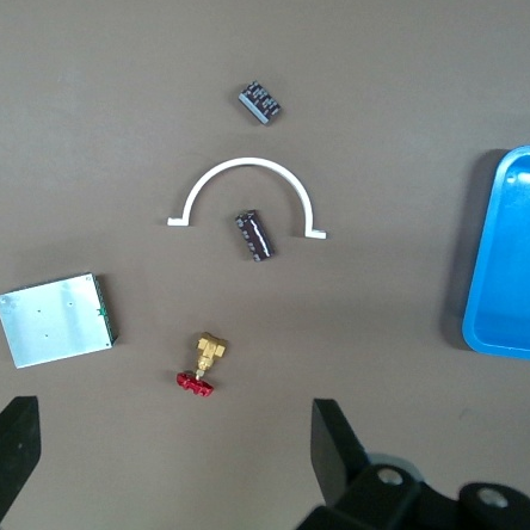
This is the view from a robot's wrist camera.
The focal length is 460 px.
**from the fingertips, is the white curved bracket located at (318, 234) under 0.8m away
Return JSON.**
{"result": true}

